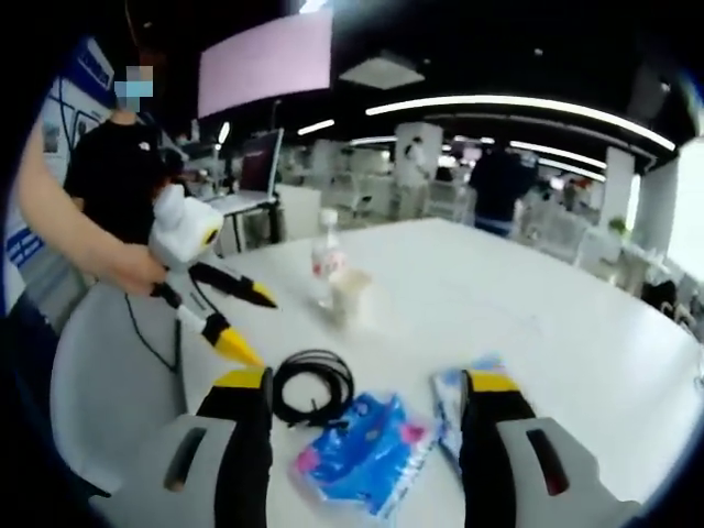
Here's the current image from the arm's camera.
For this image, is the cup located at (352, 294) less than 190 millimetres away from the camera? No.
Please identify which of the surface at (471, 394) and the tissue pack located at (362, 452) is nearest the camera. It's the surface at (471, 394).
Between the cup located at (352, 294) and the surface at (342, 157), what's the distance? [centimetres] It comes to 500.6 centimetres.
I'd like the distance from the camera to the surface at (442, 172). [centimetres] I'd say 299.7 centimetres.
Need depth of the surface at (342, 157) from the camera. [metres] That's 4.684 metres.
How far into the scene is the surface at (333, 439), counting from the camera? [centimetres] It's 19.1 centimetres away.
